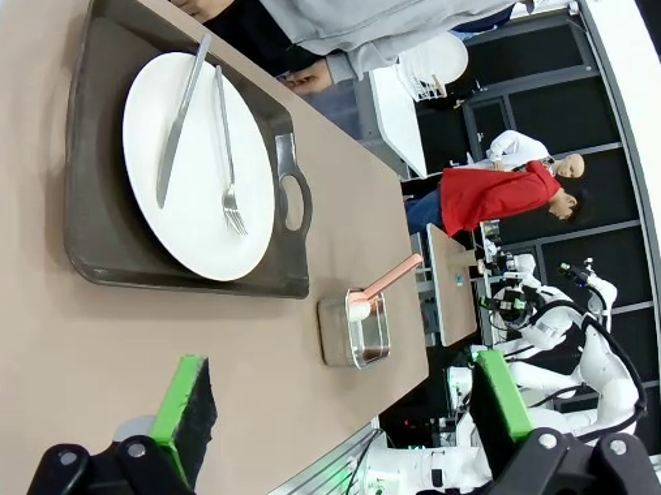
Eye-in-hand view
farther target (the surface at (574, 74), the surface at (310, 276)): the surface at (574, 74)
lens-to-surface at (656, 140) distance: 365.5 cm
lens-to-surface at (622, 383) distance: 95.2 cm
